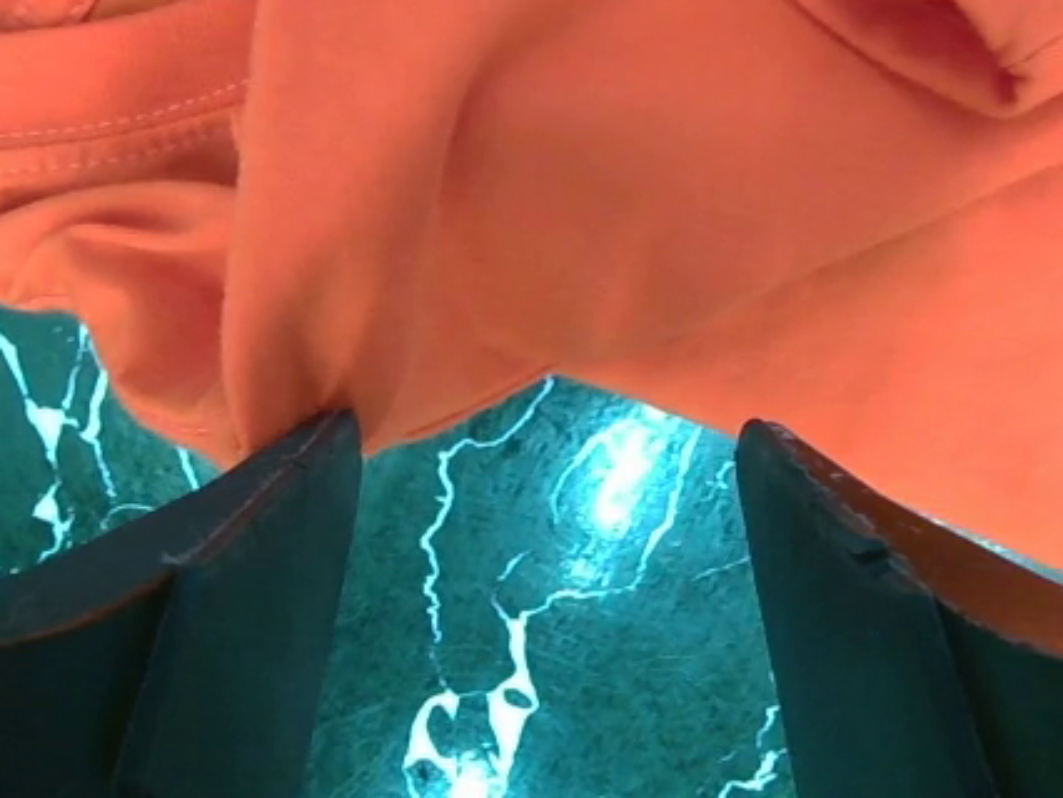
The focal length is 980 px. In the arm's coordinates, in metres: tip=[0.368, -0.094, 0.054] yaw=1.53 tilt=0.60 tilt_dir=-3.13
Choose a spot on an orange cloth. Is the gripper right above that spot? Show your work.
Orange cloth: at (864, 83)
Where the gripper would land: (555, 383)
Offset right in the picture ≈ 0.050 m
Offset up in the picture ≈ 0.054 m
Picture right, in the arm's axes = (cos(yaw), sin(yaw)) = (cos(1.53), sin(1.53)) = (0.041, 0.999)
Picture up, in the arm's axes = (-sin(yaw), cos(yaw)) = (-0.999, 0.041)
Move = offset right · picture right + offset up · picture up = 0.050 · (0.041, 0.999) + 0.054 · (-0.999, 0.041) = (-0.052, 0.052) m
Goal = tip + move = (0.368, -0.094) + (-0.052, 0.052) = (0.316, -0.042) m
Length of the move = √((-0.052)² + 0.052²) = 0.074 m
Lined up (within 0.02 m)? 0.074 ≥ 0.02, so no
